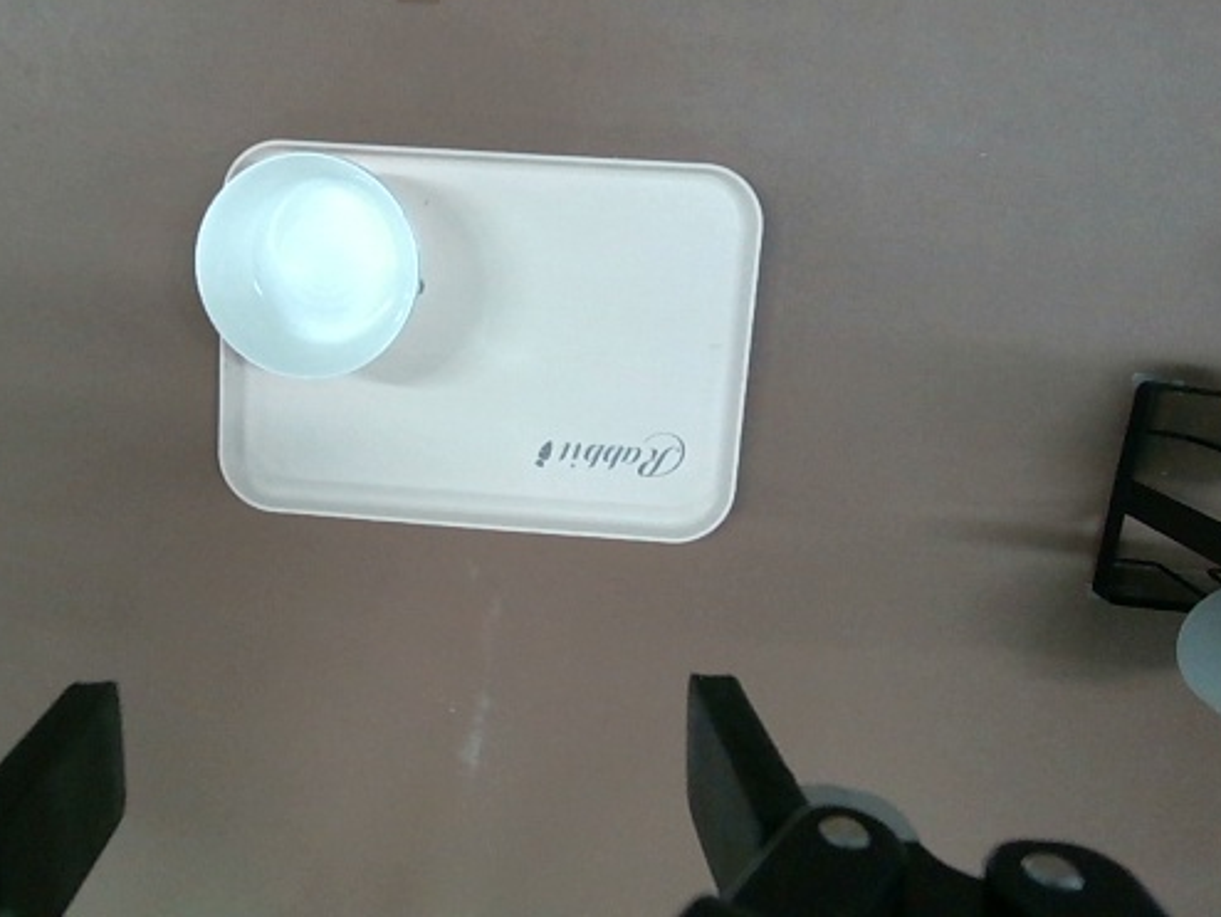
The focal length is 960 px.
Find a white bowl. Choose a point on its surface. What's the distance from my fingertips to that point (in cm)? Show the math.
Where the fingertips would meet: pixel (409, 696), depth ≈ 16.4 cm
White bowl: pixel (305, 263), depth ≈ 54.3 cm
Ahead = object depth - fingertip depth = 54.3 - 16.4 = 37.9 cm
Right of the fingertips ≈ -8.3 cm
Down from the fingertips ≈ -10.3 cm
Straight-line distance = sqrt(ahead^2 + right^2 + down^2) = sqrt(37.9^2 + (-8.3)^2 + (-10.3)^2) = 40.1 cm
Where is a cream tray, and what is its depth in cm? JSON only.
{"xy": [661, 349], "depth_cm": 55.5}
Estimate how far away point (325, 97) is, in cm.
54.9
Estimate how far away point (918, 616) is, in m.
0.570
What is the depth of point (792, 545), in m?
0.570
